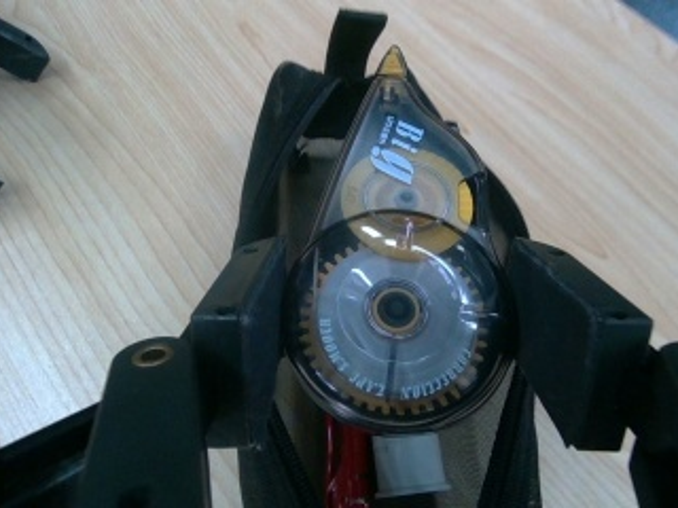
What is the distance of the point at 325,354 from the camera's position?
8.3 centimetres

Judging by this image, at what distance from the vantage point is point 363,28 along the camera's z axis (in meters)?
0.172

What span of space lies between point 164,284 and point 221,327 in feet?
0.473

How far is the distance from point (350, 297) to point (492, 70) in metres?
0.251

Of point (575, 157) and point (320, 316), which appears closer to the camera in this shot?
point (320, 316)

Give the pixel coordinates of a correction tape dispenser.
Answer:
(401, 286)

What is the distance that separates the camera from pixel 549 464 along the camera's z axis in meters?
0.180

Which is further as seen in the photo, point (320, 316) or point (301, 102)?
point (301, 102)

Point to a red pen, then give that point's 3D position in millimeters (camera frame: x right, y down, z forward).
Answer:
(348, 473), at (3, 78, 163)

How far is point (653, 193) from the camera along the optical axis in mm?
250

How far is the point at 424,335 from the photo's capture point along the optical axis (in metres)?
0.083

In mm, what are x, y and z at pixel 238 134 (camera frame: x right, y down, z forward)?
(-53, -63, 242)

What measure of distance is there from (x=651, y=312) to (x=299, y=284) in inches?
8.01

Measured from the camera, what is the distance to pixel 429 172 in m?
0.093

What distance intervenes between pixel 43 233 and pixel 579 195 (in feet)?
0.870

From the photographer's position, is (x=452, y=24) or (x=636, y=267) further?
(x=452, y=24)

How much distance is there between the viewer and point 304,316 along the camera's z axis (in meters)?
0.086

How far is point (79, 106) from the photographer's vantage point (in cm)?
24.1

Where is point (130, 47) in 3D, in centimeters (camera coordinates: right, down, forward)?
(-11.9, -11.8, 26.4)
